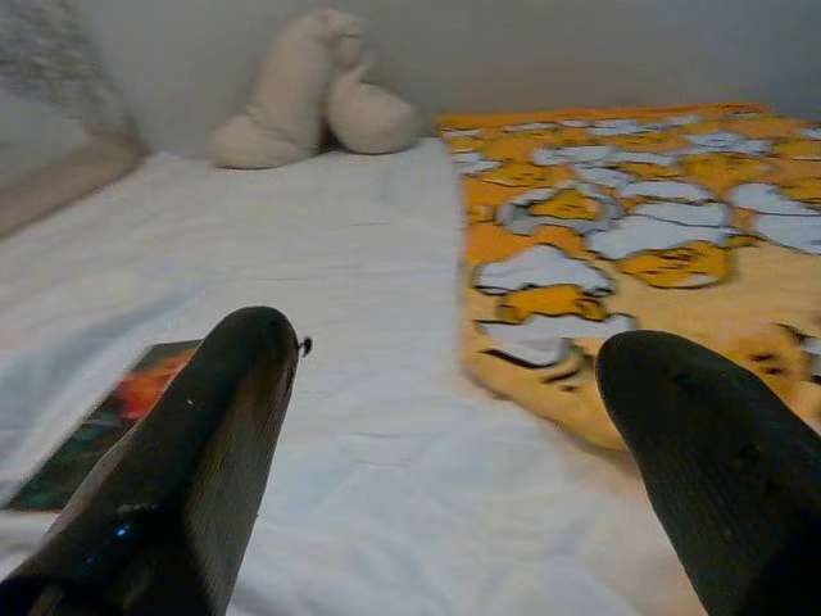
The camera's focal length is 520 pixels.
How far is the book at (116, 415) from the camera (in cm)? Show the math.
Real span: about 19.3 cm
Endpoints: (29, 511), (184, 341)
Span in the image = sqrt((184 - 29)^2 + (511 - 341)^2) = 230 px
Depth = focal length * real span / span in the image = 520 * 19.3 / 230 = 43.6 cm
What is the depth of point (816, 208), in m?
0.650
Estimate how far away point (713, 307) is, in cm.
47.7
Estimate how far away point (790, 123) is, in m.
1.009
